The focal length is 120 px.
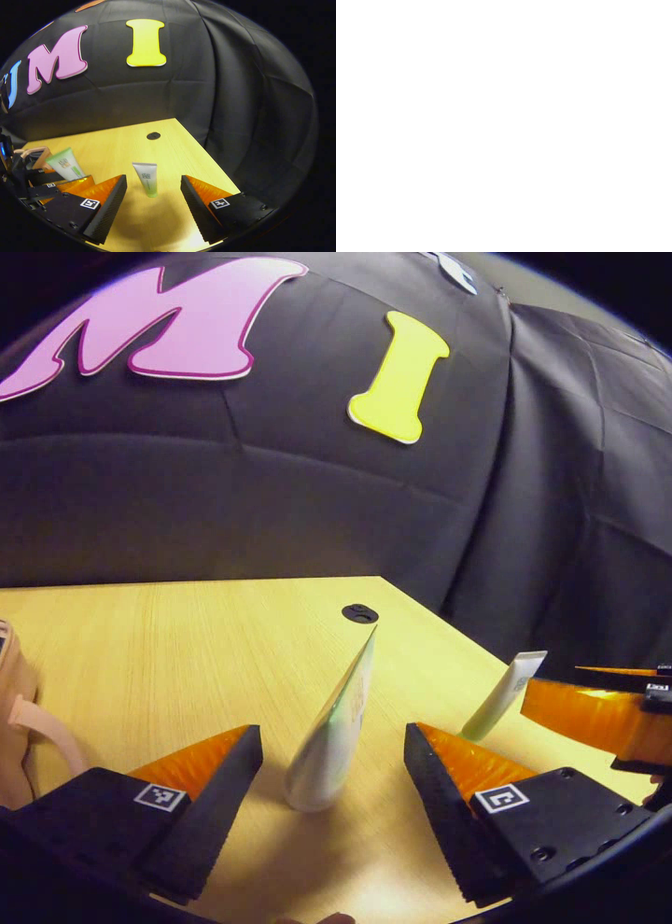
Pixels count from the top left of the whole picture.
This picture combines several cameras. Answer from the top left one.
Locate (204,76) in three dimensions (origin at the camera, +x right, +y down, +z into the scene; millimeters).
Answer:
(195, -282, 500)

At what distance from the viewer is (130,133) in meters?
0.445

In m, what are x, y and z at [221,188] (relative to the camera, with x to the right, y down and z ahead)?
(0.130, 0.158, 0.195)

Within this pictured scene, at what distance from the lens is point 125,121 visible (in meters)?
0.492

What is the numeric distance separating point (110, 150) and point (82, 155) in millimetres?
115

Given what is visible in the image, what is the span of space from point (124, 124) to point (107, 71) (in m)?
0.288

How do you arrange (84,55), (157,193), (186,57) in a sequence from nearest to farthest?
1. (157,193)
2. (84,55)
3. (186,57)

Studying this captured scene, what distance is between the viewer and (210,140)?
2.227ft

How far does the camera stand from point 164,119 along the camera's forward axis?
562 millimetres

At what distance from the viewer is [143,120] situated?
52.4 centimetres

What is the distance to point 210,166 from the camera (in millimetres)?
266

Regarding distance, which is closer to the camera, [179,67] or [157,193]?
[157,193]

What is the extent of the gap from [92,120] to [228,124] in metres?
0.687

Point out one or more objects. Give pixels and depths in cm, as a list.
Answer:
- smaller tube (148, 178): 14.6 cm

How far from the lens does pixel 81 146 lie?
350 millimetres

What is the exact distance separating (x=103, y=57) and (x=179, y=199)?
1.810ft

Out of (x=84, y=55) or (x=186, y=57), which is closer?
(x=84, y=55)

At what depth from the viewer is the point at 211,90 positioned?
550 mm
